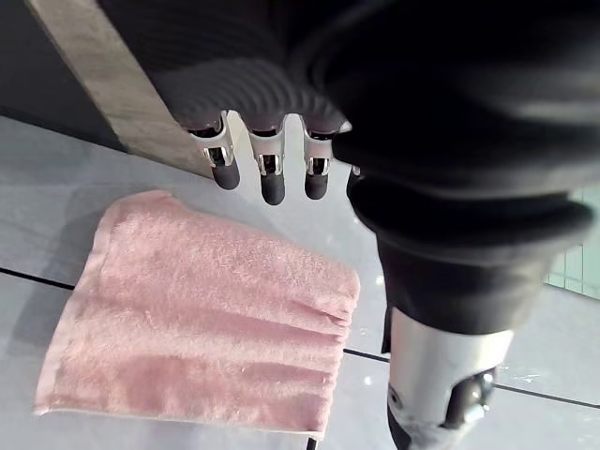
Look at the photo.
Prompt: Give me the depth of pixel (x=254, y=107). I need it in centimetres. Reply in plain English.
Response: Close to 9.0 centimetres.

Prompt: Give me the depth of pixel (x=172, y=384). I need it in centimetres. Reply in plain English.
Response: Close to 33.4 centimetres.

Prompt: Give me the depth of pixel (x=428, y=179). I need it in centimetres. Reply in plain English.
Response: Close to 6.0 centimetres.

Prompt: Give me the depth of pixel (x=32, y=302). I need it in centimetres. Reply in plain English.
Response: Close to 36.8 centimetres.

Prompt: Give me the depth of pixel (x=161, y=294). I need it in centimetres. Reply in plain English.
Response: Close to 34.4 centimetres.

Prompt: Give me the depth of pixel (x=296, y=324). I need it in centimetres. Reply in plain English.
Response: Close to 38.7 centimetres.

